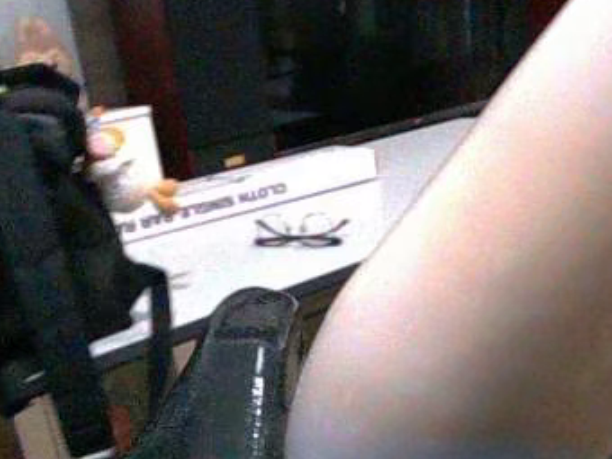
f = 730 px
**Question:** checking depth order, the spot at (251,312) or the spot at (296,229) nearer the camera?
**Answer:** spot at (251,312)

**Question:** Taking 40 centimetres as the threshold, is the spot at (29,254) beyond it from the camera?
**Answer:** yep

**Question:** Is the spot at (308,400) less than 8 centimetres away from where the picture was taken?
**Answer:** yep

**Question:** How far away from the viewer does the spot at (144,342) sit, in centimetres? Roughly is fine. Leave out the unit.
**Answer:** 71

